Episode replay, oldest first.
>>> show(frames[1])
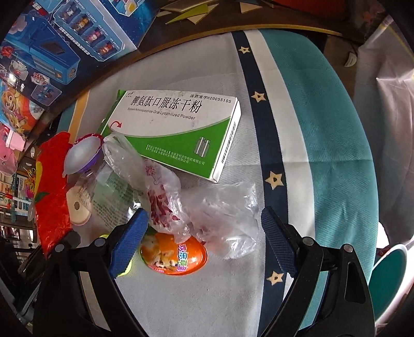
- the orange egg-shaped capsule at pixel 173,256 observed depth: 115 millimetres.
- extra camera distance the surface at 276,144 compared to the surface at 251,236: 27 millimetres.
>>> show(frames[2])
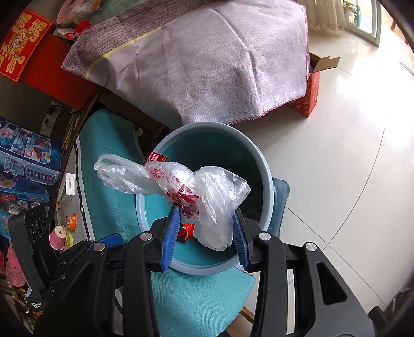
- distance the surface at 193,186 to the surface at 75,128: 643 millimetres.
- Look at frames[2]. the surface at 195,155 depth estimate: 316 millimetres.
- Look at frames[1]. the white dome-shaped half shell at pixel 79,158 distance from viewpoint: 146 millimetres.
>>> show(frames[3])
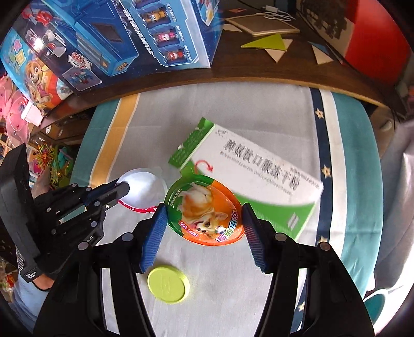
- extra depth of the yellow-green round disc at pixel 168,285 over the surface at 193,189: 46 millimetres.
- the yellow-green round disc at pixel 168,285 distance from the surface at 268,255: 157 millimetres.
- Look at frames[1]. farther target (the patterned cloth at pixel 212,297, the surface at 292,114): The surface at 292,114.
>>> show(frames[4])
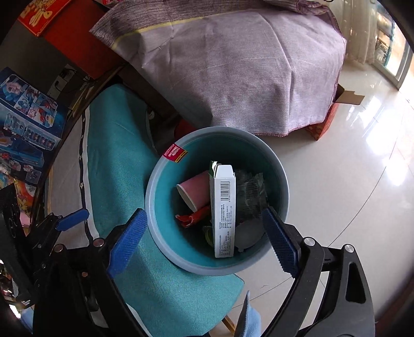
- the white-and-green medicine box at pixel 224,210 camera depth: 234 millimetres.
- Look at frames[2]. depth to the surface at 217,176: 115 millimetres.
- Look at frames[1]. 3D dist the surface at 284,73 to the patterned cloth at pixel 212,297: 257 millimetres.
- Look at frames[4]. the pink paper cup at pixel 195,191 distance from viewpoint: 293 millimetres.
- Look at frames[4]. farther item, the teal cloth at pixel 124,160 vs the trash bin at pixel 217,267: The teal cloth.
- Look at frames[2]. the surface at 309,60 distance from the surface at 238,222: 469 millimetres.
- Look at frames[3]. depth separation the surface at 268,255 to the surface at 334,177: 92 millimetres.
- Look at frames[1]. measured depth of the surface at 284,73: 150 millimetres.
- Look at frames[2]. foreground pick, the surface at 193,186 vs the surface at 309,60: The surface at 193,186.
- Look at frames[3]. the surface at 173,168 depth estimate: 208 millimetres.
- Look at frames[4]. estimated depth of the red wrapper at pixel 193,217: 278 millimetres.
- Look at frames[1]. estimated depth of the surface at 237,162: 140 millimetres.
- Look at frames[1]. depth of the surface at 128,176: 121 millimetres.
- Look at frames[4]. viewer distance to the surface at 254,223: 270 millimetres.
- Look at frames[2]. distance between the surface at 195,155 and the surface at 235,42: 232 millimetres.
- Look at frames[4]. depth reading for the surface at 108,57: 392 millimetres.
